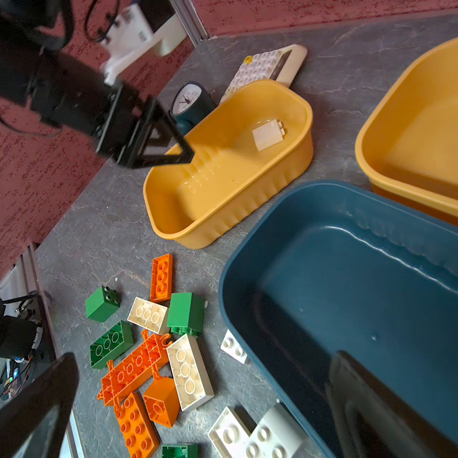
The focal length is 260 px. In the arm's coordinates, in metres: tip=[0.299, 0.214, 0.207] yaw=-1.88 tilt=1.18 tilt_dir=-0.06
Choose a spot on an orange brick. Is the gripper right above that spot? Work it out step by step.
Orange brick: at (161, 283)
Going straight down, the gripper lands at: (292, 401)
Gap right in the image: about -0.172 m
Gap up in the image: about 0.144 m
Image right, in the arm's axes = (cos(yaw), sin(yaw)) = (cos(-1.88), sin(-1.88)) = (-0.304, -0.953)
Image up, in the arm's axes = (-sin(yaw), cos(yaw)) = (0.953, -0.304)
Move = gap right * image right + gap up * image up = -0.172 * (-0.304, -0.953) + 0.144 * (0.953, -0.304) = (0.190, 0.120) m
Target = tip + move = (0.299, 0.214) + (0.190, 0.120) = (0.489, 0.334) m
Length of the move = sqrt(0.190^2 + 0.120^2) = 0.225 m
Lined up (within 0.02 m)? 0.225 >= 0.02, so no
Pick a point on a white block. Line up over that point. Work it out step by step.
White block: at (194, 388)
Going straight down, the gripper lands at: (292, 401)
Gap right in the image: about -0.110 m
Gap up in the image: about 0.017 m
Image right, in the arm's axes = (cos(yaw), sin(yaw)) = (cos(-1.88), sin(-1.88)) = (-0.304, -0.953)
Image up, in the arm's axes = (-sin(yaw), cos(yaw)) = (0.953, -0.304)
Move = gap right * image right + gap up * image up = -0.110 * (-0.304, -0.953) + 0.017 * (0.953, -0.304) = (0.050, 0.100) m
Target = tip + move = (0.299, 0.214) + (0.050, 0.100) = (0.349, 0.314) m
Length of the move = sqrt(0.050^2 + 0.100^2) = 0.112 m
Lined up to begin with (within 0.02 m)? 0.112 >= 0.02, so no
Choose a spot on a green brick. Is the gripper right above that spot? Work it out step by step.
Green brick: at (113, 344)
Going straight down, the gripper lands at: (292, 401)
Gap right in the image: about -0.250 m
Gap up in the image: about 0.074 m
Image right, in the arm's axes = (cos(yaw), sin(yaw)) = (cos(-1.88), sin(-1.88)) = (-0.304, -0.953)
Image up, in the arm's axes = (-sin(yaw), cos(yaw)) = (0.953, -0.304)
Move = gap right * image right + gap up * image up = -0.250 * (-0.304, -0.953) + 0.074 * (0.953, -0.304) = (0.147, 0.216) m
Target = tip + move = (0.299, 0.214) + (0.147, 0.216) = (0.446, 0.430) m
Length of the move = sqrt(0.147^2 + 0.216^2) = 0.261 m
Lined up (within 0.02 m)? 0.261 >= 0.02, so no
